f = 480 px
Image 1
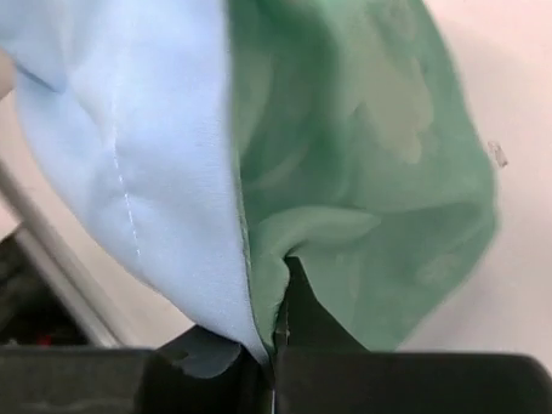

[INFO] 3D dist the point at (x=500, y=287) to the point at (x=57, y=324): 43.7 cm
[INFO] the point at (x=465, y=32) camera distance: 50.2 cm
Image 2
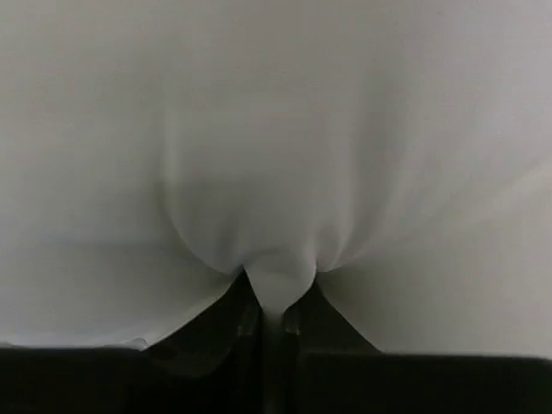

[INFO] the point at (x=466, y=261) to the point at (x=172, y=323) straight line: 9.2 cm
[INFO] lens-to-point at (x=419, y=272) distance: 14.3 cm
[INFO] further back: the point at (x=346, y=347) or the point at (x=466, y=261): the point at (x=466, y=261)
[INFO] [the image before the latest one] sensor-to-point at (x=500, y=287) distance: 40.8 cm
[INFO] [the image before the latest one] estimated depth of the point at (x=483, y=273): 41.7 cm
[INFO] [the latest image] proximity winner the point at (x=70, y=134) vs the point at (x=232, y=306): the point at (x=232, y=306)
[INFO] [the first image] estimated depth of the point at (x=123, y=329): 49.2 cm
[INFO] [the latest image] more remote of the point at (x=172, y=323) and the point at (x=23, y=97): the point at (x=172, y=323)
